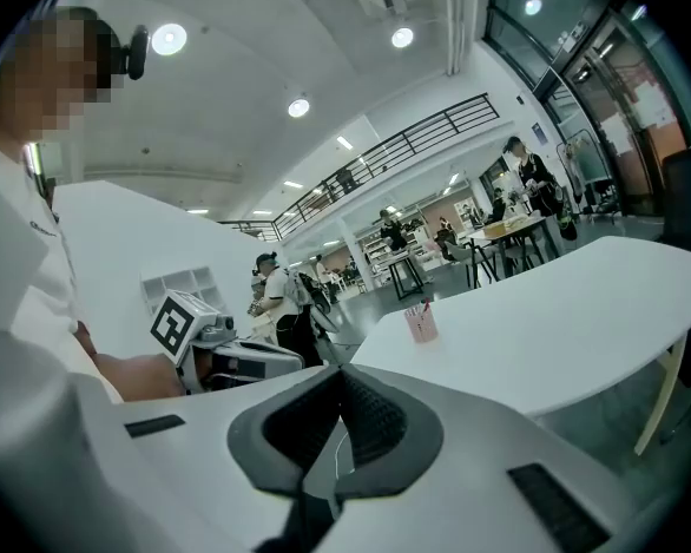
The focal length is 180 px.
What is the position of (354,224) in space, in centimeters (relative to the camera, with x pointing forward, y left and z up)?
(570.0, -29.0, 169.7)

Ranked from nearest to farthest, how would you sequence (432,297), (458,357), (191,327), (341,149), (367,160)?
(191,327)
(458,357)
(432,297)
(367,160)
(341,149)

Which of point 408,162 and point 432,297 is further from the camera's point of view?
point 408,162

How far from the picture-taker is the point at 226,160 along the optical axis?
176.88 inches

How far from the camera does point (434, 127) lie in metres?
3.594

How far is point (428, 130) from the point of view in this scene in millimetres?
3687

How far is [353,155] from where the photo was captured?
5.431m

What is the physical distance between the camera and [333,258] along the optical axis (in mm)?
5910

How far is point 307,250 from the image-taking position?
5.890 metres

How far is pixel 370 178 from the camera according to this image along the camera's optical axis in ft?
15.252

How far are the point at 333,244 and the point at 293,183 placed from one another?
9.603 feet

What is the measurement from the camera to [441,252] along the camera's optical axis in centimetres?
446.6

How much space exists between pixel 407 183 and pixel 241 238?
432.0 cm

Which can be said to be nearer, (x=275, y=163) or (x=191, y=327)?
(x=191, y=327)

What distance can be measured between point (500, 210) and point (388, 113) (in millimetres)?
3993

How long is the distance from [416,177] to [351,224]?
2.408m

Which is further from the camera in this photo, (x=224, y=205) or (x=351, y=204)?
(x=224, y=205)

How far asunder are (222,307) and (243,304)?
40.7cm

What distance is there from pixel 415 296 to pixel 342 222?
2.999m

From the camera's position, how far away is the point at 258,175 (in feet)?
17.757

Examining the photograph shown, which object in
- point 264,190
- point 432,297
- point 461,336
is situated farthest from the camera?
point 264,190

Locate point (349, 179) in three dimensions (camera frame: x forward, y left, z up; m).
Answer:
(4.901, -0.129, 2.858)

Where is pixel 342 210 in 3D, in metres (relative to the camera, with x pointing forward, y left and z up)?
(4.925, 0.082, 1.889)
